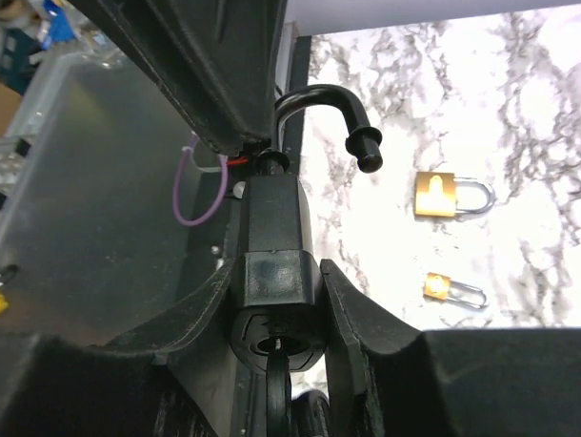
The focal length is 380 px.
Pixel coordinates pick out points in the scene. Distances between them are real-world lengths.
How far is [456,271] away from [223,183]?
0.357m

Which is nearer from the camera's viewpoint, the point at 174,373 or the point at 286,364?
the point at 174,373

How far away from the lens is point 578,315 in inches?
16.16

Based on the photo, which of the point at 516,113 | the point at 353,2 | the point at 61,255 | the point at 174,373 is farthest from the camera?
the point at 353,2

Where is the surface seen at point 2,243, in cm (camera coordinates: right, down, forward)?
(-49.5, 4.3, 64.4)

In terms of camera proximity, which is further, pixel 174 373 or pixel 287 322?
pixel 287 322

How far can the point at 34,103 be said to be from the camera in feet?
2.617

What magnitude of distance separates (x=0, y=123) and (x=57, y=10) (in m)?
0.593

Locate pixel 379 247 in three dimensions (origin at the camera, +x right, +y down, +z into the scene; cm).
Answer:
(11.9, 3.9, 49.6)

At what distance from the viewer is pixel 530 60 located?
22.63 inches

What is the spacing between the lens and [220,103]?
135 millimetres

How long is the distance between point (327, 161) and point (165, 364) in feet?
1.740

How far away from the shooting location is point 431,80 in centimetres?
59.9

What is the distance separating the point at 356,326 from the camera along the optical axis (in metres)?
0.083

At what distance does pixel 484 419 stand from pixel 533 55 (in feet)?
2.347

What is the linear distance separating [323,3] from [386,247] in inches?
18.95

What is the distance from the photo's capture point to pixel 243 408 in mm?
447

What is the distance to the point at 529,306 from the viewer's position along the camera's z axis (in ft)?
1.395

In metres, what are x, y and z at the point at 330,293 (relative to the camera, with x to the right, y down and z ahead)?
(0.011, 0.022, 0.108)

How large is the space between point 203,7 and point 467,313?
0.437m

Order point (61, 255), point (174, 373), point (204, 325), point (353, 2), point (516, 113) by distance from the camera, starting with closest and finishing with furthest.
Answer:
point (174, 373)
point (204, 325)
point (516, 113)
point (61, 255)
point (353, 2)

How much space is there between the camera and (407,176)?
0.534m

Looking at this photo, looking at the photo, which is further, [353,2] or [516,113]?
[353,2]
